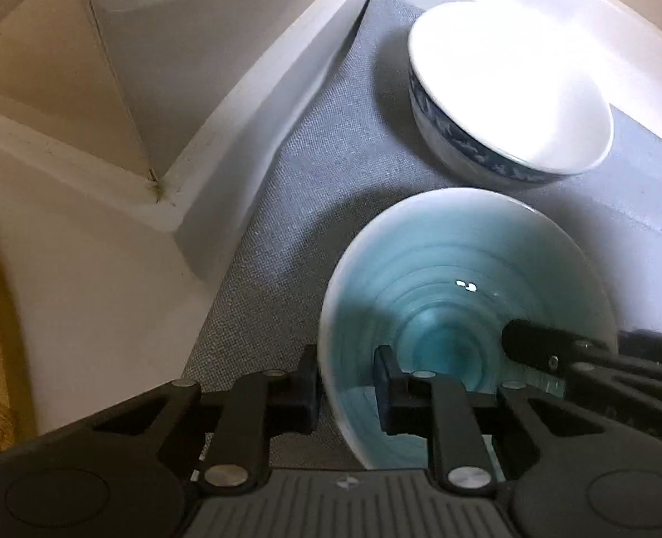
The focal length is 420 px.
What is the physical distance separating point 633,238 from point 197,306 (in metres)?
0.272

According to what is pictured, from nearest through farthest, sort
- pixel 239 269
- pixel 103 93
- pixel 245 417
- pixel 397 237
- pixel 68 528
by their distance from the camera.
pixel 68 528
pixel 245 417
pixel 103 93
pixel 397 237
pixel 239 269

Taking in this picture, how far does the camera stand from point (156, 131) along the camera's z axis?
0.127 metres

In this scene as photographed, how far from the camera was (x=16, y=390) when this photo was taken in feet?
0.483

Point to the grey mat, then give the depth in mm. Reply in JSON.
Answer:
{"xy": [306, 196], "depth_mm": 202}

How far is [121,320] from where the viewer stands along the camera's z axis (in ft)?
0.589

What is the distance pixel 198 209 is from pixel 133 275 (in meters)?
0.059

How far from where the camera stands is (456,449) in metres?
0.067

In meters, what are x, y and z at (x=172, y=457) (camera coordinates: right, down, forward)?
(-0.031, 0.036, 0.070)

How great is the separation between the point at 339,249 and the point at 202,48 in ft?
0.362

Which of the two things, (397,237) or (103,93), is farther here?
(397,237)

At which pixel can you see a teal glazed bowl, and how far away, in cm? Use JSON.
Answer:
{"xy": [451, 285], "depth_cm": 18.3}

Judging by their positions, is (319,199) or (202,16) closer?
(202,16)

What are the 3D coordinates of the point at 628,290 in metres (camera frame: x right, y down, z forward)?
(0.187, 0.016, 0.213)

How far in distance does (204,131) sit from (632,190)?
0.282 meters

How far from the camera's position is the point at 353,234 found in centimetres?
20.1

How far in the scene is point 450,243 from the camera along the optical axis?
6.83 inches

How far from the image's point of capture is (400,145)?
221 millimetres

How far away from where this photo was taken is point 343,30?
221 millimetres
